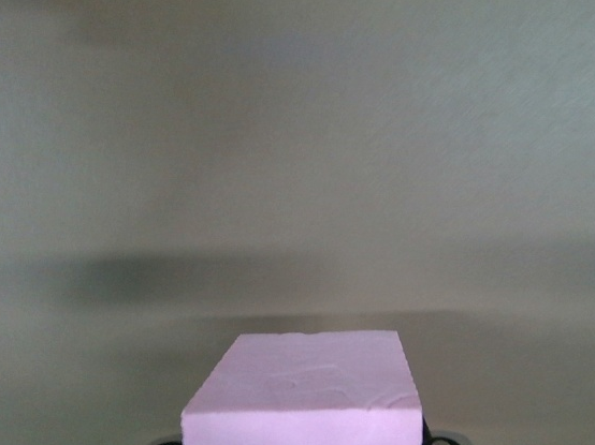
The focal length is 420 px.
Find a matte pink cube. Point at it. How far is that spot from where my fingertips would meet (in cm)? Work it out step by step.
Where the fingertips would meet: at (315, 403), depth ≈ 16.4 cm
Matte pink cube: at (322, 396), depth ≈ 11.1 cm
Forward = object depth - fingertip depth = 11.1 - 16.4 = -5.3 cm
Right of the fingertips ≈ 0.5 cm
Down from the fingertips ≈ -2.1 cm
Total distance = √(forward² + right² + down²) = √((-5.3)² + 0.5² + (-2.1)²) = 5.7 cm
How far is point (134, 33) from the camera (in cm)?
22.8
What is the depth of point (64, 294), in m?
0.257
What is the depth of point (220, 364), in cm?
13.6
